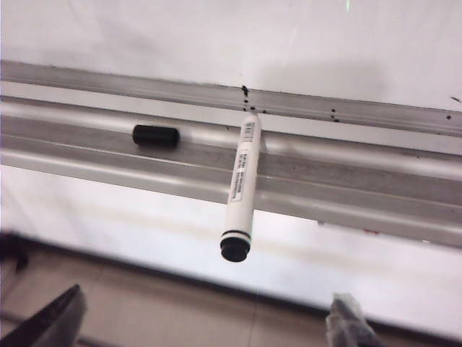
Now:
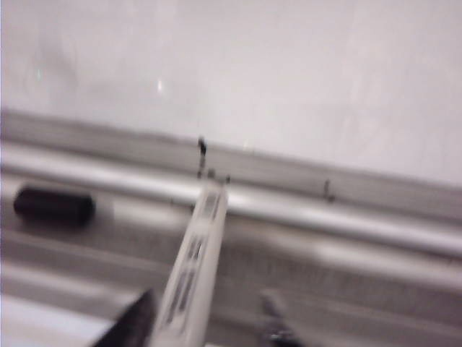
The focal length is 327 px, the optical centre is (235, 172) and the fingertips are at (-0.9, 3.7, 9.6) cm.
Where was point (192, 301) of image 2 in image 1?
[244, 186]
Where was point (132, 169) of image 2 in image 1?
[200, 108]
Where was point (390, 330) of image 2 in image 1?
[367, 200]
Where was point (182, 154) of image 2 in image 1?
[232, 96]
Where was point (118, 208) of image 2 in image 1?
[194, 135]
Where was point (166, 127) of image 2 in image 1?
[219, 78]
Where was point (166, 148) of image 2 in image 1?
[221, 93]
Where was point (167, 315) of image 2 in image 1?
[232, 195]
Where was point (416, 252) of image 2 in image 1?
[395, 151]
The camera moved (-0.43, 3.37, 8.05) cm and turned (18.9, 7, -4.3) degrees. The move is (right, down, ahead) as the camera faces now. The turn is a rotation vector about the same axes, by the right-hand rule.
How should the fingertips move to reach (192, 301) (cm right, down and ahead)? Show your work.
In image 1: (244, 186)
Lens distortion: small, but the parallax is too slight for a reliable depth
Estimated depth ≈ 9.5 cm
Right of the camera = (x - centre x) × depth / focal length = (192 - 235) × 9.5 / 327 = -1.2 cm
Down from the camera = (y - centre y) × depth / focal length = (301 - 172) × 9.5 / 327 = 3.7 cm
From the fingertips = (right, down, depth) - fingertips = (-1.2, 3.7, 9.5) - (-0.9, 3.7, 9.6) = (-0.3, 0.0, -0.1) cm
Between the fingers? yes
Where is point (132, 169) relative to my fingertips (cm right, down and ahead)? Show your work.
In image 1: (200, 108)
Lens distortion: small
Corrected for the turn = (200, 108) rotated by (-18.9, -7, 4.3) degrees = (160, 213)
Disparity in y = 213 - 169 = 44 px
Pixels from centre = 213 - 172 = 41 px
Depth = (focal length × move down - pixels from centre × move ahead) / disparity = (327 × 3.37 - 41 × 8.05) / 44 = (1101.99 - 330.05) / 44 = 771.94 / 44 = 17.5 cm
Right of the camera = (x - centre x) × depth / focal length = (132 - 235) × 17.5 / 327 = -5.5 cm
Down from the camera = (y - centre y) × depth / focal length = (169 - 172) × 17.5 / 327 = -0.2 cm
From the fingertips = (right, down, depth) - fingertips = (-5.5, -0.2, 17.5) - (-0.9, 3.7, 9.6) = (-4.6, -3.9, 7.9) cm
Between the fingers? no
